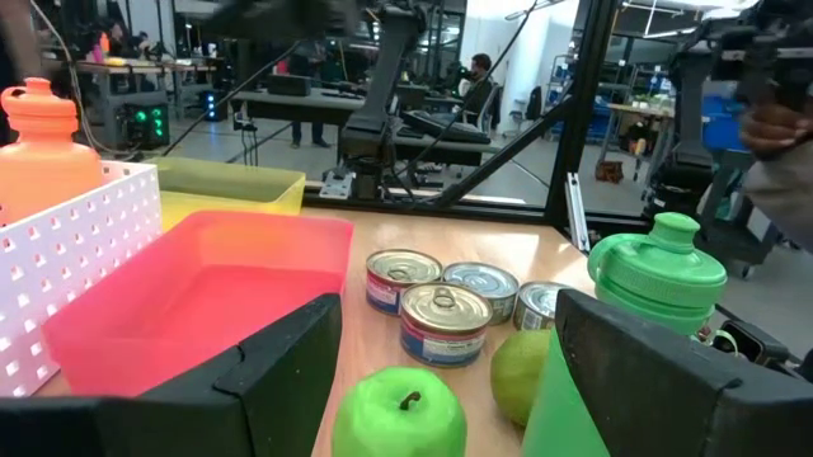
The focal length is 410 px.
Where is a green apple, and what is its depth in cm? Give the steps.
Location: (402, 417)
Opposite edges: (338, 411), (463, 411)
Apparent size = 463 − 338 = 125 px
Actual size ≈ 7.0 cm
Depth = focal length × actual size ÷ apparent size = 410 × 7.0 ÷ 125 = 23.0 cm
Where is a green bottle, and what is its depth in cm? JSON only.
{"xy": [658, 278], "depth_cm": 17.0}
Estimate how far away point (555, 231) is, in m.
0.748
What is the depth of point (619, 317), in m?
0.084
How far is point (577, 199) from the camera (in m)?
0.717
